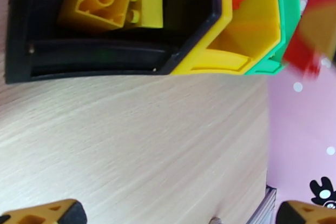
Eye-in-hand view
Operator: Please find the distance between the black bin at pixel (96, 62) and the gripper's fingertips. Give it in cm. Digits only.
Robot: 9.4
